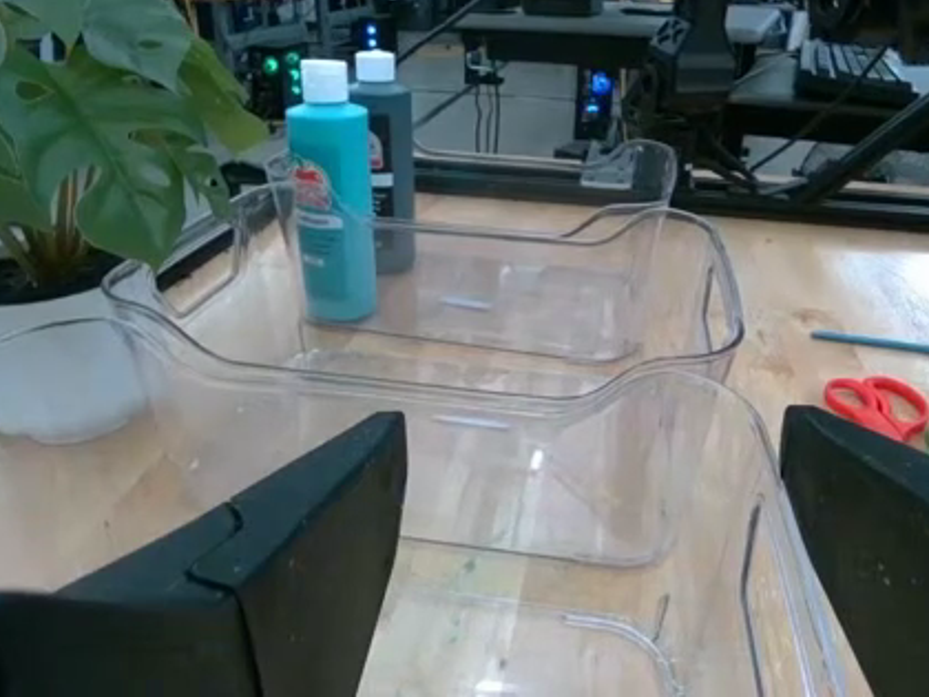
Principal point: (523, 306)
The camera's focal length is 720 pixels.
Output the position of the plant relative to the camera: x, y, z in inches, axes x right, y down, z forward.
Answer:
-6.7, -2.3, 9.8
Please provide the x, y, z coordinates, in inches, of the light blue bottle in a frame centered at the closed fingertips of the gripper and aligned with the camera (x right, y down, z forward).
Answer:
-4.9, -5.0, 12.3
